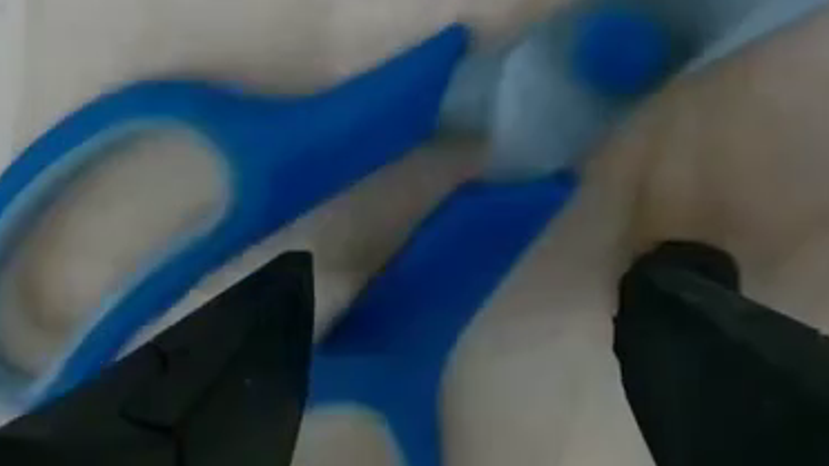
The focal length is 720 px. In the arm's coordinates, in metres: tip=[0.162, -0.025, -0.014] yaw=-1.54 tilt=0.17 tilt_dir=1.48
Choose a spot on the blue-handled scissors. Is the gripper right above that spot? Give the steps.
Blue-handled scissors: at (339, 179)
Where the gripper would land: (458, 271)
Gap right in the image ≈ -0.016 m
Gap up in the image ≈ 0.017 m
Image right, in the arm's axes = (cos(yaw), sin(yaw)) = (cos(-1.54), sin(-1.54)) = (0.031, -1.000)
Image up, in the arm's axes = (-sin(yaw), cos(yaw)) = (1.000, 0.031)
Move = gap right × image right + gap up × image up = -0.016 × (0.031, -1.000) + 0.017 × (1.000, 0.031) = (0.017, 0.017) m
Goal = tip + move = (0.162, -0.025) + (0.017, 0.017) = (0.179, -0.008) m
Length of the move = √(0.017² + 0.017²) = 0.024 m
Lined up (within 0.02 m)? 0.024 ≥ 0.02, so no
